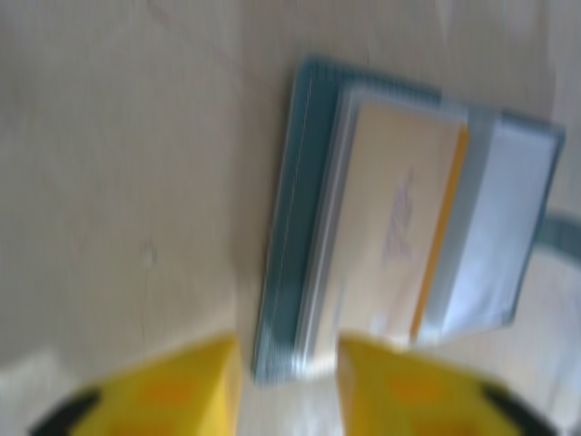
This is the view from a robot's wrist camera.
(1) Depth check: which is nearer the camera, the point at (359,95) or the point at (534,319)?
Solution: the point at (359,95)
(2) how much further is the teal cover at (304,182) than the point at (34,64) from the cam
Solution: about 3.3 cm
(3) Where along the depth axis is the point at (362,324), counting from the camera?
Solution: about 12.7 cm
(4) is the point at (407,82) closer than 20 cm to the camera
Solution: yes
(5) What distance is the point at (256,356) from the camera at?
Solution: about 11.8 cm
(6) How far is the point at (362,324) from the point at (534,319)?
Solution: about 17.2 cm
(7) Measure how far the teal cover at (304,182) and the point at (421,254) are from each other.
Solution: about 5.9 cm
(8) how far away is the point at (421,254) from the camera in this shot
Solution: about 13.3 cm
